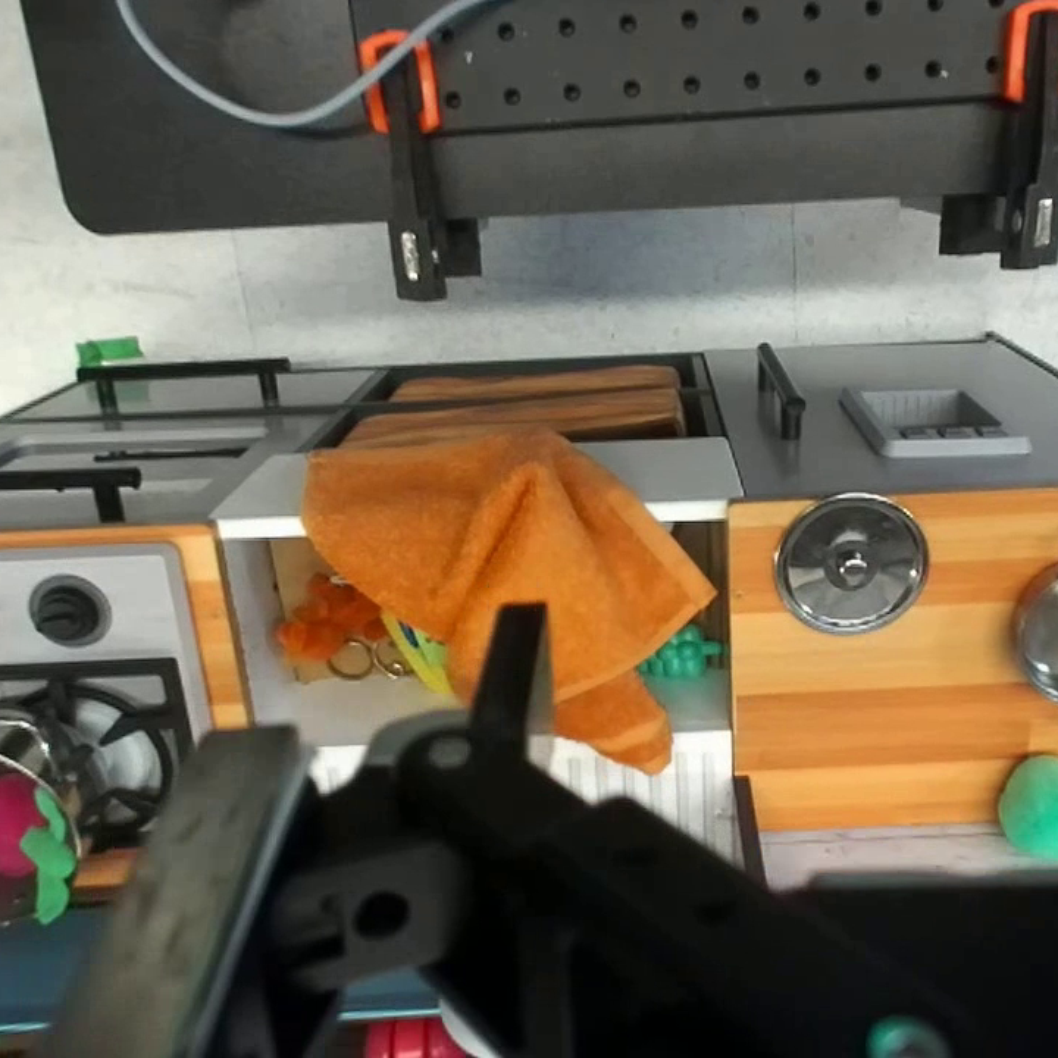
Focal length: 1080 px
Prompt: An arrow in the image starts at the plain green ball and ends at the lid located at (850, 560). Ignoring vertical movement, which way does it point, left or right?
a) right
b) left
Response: b)

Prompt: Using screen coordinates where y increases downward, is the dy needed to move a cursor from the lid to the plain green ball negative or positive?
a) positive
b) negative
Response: a)

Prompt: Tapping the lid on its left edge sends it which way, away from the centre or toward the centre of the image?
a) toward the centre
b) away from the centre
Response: b)

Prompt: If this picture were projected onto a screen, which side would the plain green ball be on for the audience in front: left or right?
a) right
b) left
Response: a)

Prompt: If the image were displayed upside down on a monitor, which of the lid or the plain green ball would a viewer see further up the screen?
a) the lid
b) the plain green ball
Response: b)

